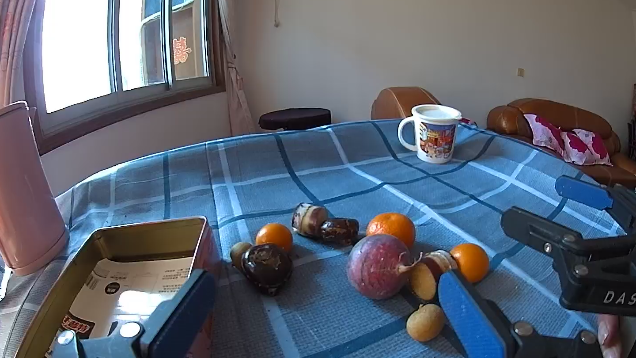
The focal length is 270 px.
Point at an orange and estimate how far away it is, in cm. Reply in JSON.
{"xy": [386, 223], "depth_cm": 24.7}
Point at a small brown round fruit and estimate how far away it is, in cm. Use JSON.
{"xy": [425, 323], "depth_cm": 15.7}
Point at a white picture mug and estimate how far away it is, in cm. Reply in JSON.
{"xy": [435, 122], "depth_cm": 44.7}
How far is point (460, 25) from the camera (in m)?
2.008
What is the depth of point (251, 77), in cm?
243.6
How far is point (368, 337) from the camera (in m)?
0.171
